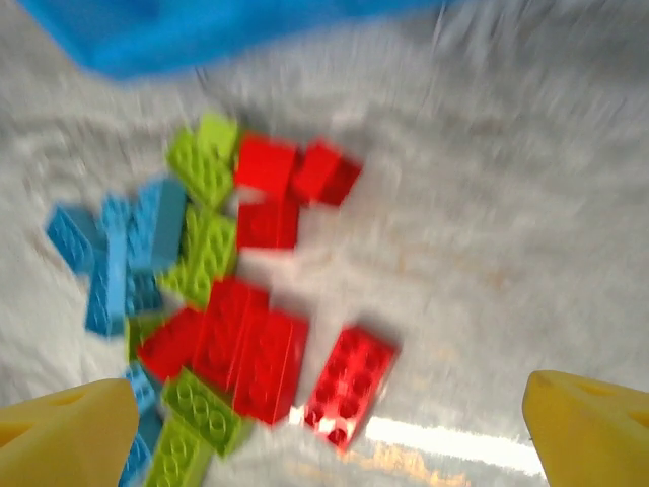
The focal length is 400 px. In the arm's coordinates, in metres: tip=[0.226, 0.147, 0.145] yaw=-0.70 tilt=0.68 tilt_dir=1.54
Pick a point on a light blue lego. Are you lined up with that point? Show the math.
Light blue lego: pixel (158, 215)
Where the gripper would land if lowered vertically: (441, 324)
Gap right in the image ≈ -0.177 m
Gap up in the image ≈ 0.069 m
Image right, in the arm's axes = (cos(yaw), sin(yaw)) = (cos(-0.70), sin(-0.70)) = (0.765, -0.644)
Image up, in the arm's axes = (-sin(yaw), cos(yaw)) = (0.644, 0.765)
Move = gap right × image right + gap up × image up = -0.177 × (0.765, -0.644) + 0.069 × (0.644, 0.765) = (-0.091, 0.167) m
New position = tip + move = (0.226, 0.147) + (-0.091, 0.167) = (0.135, 0.314) m
Length of the move = √((-0.091)² + 0.167²) = 0.190 m
Lined up (within 0.02 m)? 0.190 ≥ 0.02, so no
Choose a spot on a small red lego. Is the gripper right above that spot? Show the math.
Small red lego: pixel (326, 177)
Where the gripper would land if lowered vertically: (441, 324)
Gap right in the image ≈ -0.052 m
Gap up in the image ≈ 0.080 m
Image right, in the arm's axes = (cos(yaw), sin(yaw)) = (cos(-0.70), sin(-0.70)) = (0.765, -0.644)
Image up, in the arm's axes = (-sin(yaw), cos(yaw)) = (0.644, 0.765)
Move = gap right × image right + gap up × image up = -0.052 × (0.765, -0.644) + 0.080 × (0.644, 0.765) = (0.012, 0.095) m
New position = tip + move = (0.226, 0.147) + (0.012, 0.095) = (0.238, 0.242) m
Length of the move = √(0.012² + 0.095²) = 0.096 m
Lined up (within 0.02 m)? 0.096 ≥ 0.02, so no
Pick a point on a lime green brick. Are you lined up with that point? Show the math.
Lime green brick: pixel (181, 457)
Where the gripper would land if lowered vertically: (441, 324)
Gap right in the image ≈ -0.171 m
Gap up in the image ≈ -0.094 m
Image right, in the arm's axes = (cos(yaw), sin(yaw)) = (cos(-0.70), sin(-0.70)) = (0.765, -0.644)
Image up, in the arm's axes = (-sin(yaw), cos(yaw)) = (0.644, 0.765)
Move = gap right × image right + gap up × image up = -0.171 × (0.765, -0.644) + (-0.094) × (0.644, 0.765) = (-0.191, 0.038) m
New position = tip + move = (0.226, 0.147) + (-0.191, 0.038) = (0.035, 0.185) m
Length of the move = √((-0.191)² + 0.038²) = 0.195 m
Lined up (within 0.02 m)? 0.195 ≥ 0.02, so no
